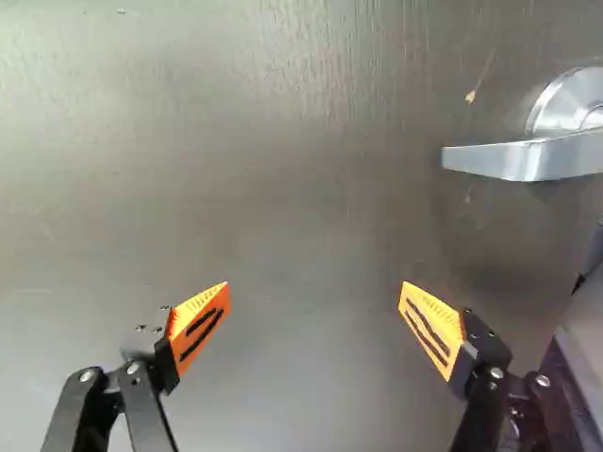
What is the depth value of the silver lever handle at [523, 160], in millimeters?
~129 mm
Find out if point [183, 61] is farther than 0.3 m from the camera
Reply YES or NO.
NO
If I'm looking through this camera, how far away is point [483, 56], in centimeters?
~16.0 cm
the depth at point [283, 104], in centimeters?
~17.0 cm
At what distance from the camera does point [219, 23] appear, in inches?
~6.1 in
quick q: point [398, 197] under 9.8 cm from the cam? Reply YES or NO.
NO
